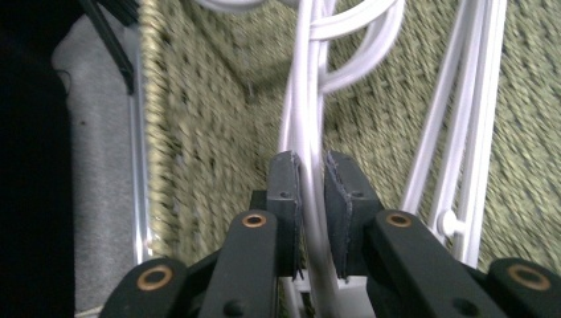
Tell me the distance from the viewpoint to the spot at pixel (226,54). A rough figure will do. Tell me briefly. Depth: 0.21 m.
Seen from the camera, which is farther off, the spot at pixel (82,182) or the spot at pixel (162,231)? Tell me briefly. It would be the spot at pixel (82,182).
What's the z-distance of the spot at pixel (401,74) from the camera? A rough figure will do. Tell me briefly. It's roughly 0.20 m from the lens.
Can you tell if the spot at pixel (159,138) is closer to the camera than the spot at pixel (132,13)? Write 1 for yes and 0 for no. 1
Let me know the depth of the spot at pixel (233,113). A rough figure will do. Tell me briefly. Looks like 0.19 m.
